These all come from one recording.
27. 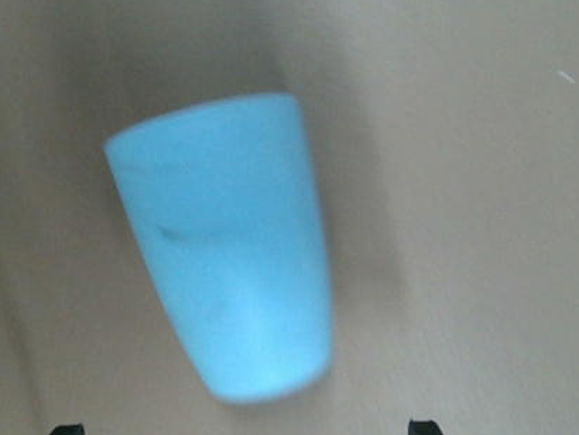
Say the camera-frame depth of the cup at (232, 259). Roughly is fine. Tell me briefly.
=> Close to 7 inches.
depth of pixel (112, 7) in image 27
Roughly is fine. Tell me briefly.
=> Roughly 10 inches from the viewpoint.
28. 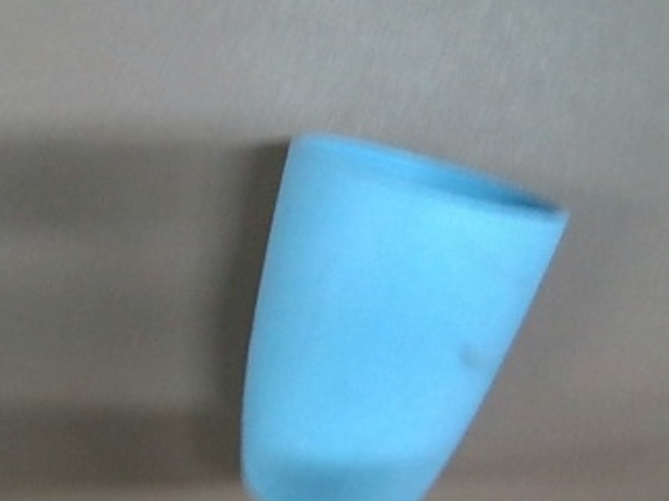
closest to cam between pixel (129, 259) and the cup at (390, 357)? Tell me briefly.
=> The cup at (390, 357) is closest.
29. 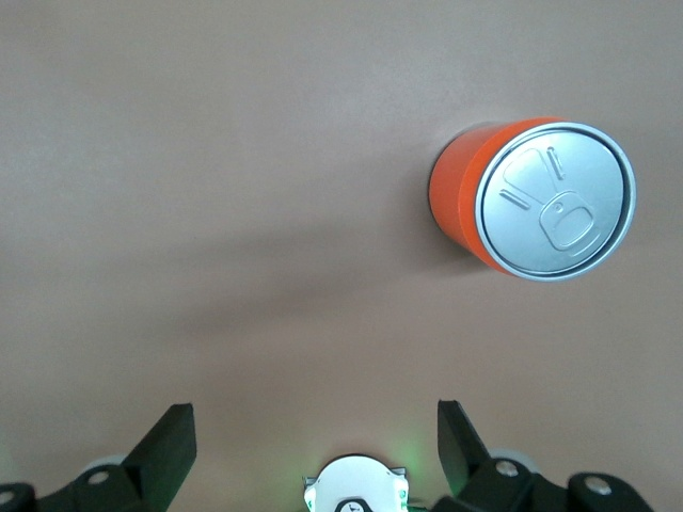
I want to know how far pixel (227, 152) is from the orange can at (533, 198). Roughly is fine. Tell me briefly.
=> 17 inches
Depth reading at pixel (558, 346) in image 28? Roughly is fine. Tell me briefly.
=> I'd say 11 inches.
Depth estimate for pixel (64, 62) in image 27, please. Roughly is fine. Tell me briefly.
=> Close to 10 inches.
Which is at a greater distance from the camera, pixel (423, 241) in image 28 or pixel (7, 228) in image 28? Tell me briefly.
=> Pixel (7, 228) in image 28, I'd say.
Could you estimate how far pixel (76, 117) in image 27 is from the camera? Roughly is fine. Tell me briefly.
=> Looks like 10 inches.
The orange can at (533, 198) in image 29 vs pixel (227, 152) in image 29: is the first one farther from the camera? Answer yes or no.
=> no
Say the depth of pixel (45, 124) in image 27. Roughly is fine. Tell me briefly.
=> Its depth is about 10 inches.
